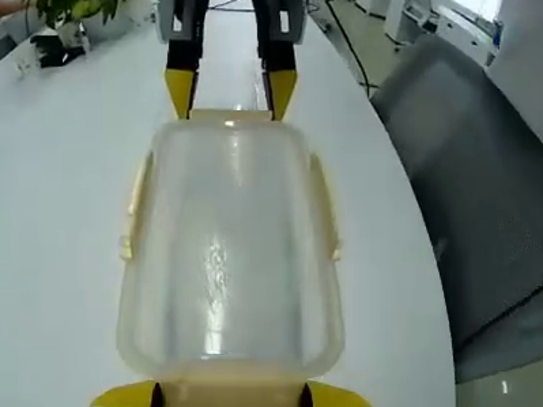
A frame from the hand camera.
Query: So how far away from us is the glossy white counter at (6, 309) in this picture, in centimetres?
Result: 18.9cm.
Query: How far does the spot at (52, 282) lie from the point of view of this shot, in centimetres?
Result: 21.8cm.
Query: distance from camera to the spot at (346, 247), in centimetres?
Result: 27.8cm.
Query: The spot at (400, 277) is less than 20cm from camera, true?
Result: No.
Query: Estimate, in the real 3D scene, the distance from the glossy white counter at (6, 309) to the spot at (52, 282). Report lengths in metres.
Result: 0.072m.
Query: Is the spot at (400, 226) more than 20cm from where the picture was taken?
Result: Yes.
